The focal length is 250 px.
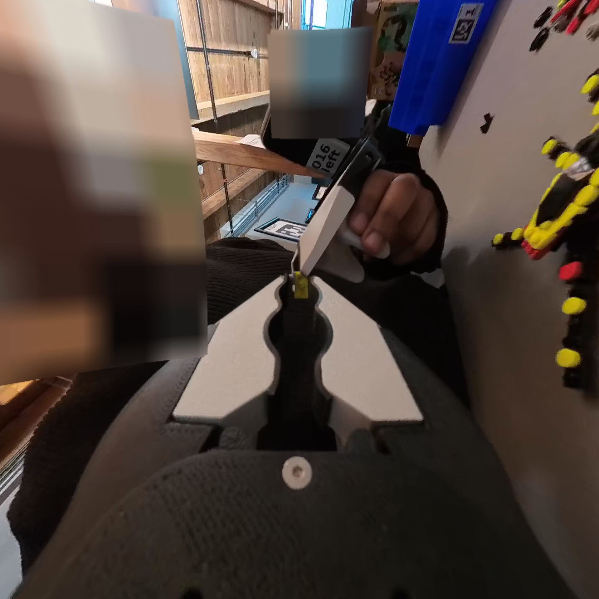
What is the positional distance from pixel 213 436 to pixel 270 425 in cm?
16.7

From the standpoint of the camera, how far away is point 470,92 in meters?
0.370

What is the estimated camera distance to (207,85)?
3393mm

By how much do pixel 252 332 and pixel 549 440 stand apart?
147mm

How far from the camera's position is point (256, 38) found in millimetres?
4221

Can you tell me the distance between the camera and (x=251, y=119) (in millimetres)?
4503

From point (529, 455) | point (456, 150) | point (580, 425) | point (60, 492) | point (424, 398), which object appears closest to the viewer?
point (424, 398)

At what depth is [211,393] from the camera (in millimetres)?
69

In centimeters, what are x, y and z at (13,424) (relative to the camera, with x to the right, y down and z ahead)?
(-256.3, 111.7, 225.3)

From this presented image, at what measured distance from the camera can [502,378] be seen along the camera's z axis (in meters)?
0.158

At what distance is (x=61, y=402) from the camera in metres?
0.255

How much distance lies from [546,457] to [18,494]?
1.257 feet

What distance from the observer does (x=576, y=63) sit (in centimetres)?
16.2

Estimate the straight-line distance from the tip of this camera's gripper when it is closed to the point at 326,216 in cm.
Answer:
4.1

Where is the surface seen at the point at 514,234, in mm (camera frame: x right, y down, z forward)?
(144, -43, 168)

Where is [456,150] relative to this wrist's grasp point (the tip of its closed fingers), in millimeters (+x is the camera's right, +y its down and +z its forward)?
(229, -202, 212)

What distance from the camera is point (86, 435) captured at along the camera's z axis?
9.00 inches

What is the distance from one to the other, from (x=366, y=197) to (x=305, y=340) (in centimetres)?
14.6

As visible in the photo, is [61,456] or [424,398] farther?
[61,456]

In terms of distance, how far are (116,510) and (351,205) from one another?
0.549 feet

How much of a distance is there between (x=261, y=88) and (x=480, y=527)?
6.247m

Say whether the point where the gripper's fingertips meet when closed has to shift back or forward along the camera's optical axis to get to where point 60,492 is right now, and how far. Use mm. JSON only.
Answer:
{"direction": "forward", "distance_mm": 52}

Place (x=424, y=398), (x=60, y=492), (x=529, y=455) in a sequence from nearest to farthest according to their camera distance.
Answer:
(x=424, y=398), (x=529, y=455), (x=60, y=492)

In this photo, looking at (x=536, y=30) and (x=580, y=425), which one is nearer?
(x=580, y=425)

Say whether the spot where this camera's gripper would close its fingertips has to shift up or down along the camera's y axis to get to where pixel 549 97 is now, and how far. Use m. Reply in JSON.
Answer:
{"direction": "up", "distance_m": 0.131}

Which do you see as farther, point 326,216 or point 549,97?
point 549,97

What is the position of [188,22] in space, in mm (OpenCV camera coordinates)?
(-1291, -3219, 2925)
